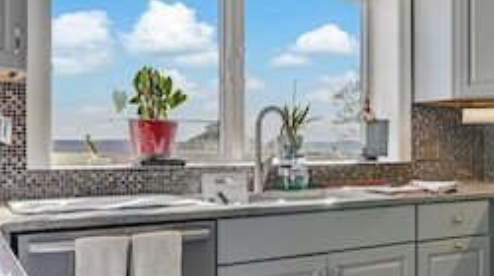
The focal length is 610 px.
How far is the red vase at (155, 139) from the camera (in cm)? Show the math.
Endpoints: (128, 128), (177, 128)
Real size ≈ 20.5 cm
Size in the image = 177 - 128 = 49 px
Depth = focal length × real size / size in the image = 610 × 20.5 / 49 = 255.2 cm
